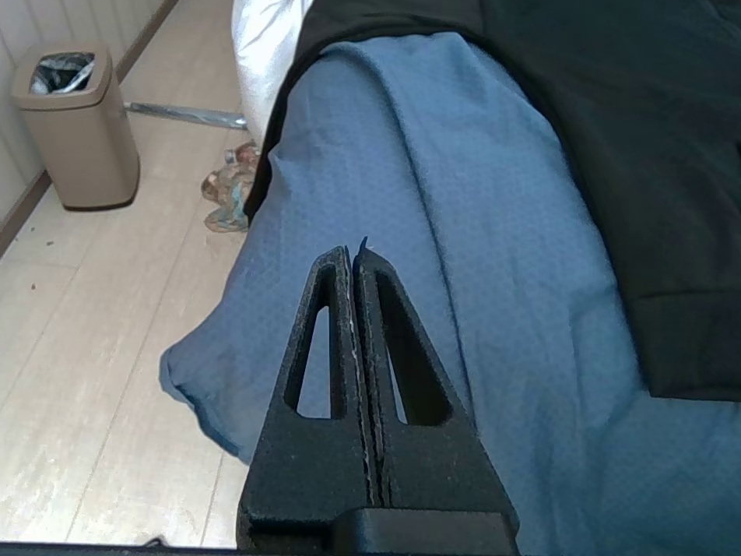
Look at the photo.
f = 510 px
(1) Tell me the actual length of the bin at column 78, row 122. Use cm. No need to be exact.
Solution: I'd put the bin at column 78, row 122 at 37 cm.
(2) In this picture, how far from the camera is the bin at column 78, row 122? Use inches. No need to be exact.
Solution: 41 in from the camera.
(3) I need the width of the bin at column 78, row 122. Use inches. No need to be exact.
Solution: Around 8 in across.
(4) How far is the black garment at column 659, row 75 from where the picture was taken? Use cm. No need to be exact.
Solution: 46 cm from the camera.
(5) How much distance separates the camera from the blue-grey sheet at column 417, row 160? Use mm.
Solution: Somewhere near 390 mm.
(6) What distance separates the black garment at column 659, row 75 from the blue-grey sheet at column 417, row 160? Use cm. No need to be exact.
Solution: About 27 cm.
